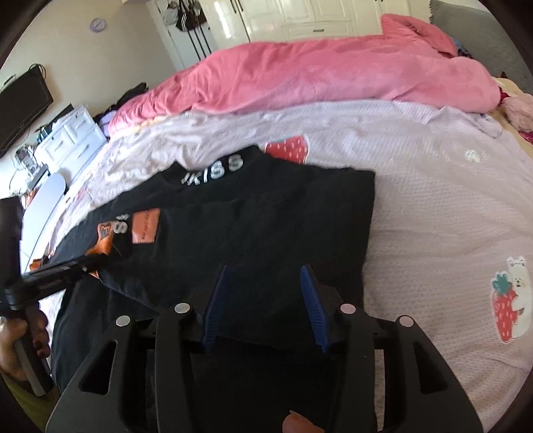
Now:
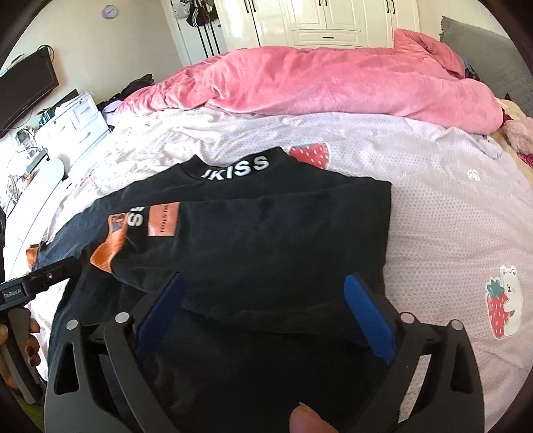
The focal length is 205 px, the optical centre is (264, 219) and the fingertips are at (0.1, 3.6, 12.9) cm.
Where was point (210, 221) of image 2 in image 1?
[186, 226]
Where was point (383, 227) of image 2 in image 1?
[364, 221]
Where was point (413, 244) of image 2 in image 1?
[401, 238]
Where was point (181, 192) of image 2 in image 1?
[162, 199]
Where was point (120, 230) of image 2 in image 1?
[106, 238]
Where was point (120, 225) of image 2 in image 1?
[107, 233]
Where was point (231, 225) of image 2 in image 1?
[206, 229]
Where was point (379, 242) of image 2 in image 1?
[357, 238]
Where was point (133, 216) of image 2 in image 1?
[119, 224]
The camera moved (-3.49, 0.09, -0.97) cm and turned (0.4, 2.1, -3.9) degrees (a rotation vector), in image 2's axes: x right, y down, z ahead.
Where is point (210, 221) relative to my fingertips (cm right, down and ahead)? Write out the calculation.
In image 1: (186, 226)
Lens distortion: too large to triangulate
Depth: about 21.7 cm
Right of the camera: about -5.9 cm
Down from the camera: about 0.3 cm
Offset = (right, down, depth) - fingertips = (-5.9, 0.3, 21.7) - (0.1, 3.6, 12.9) = (-6.0, -3.3, 8.8) cm
If I closed now, would that point be between the fingertips? no
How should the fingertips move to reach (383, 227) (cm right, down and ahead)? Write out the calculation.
In image 1: (364, 221)
Lens distortion: too large to triangulate
Depth: about 16.5 cm
Right of the camera: about 10.9 cm
Down from the camera: about 0.8 cm
Offset = (right, down, depth) - fingertips = (10.9, 0.8, 16.5) - (0.1, 3.6, 12.9) = (10.8, -2.8, 3.6) cm
If I closed now, would that point be between the fingertips? no
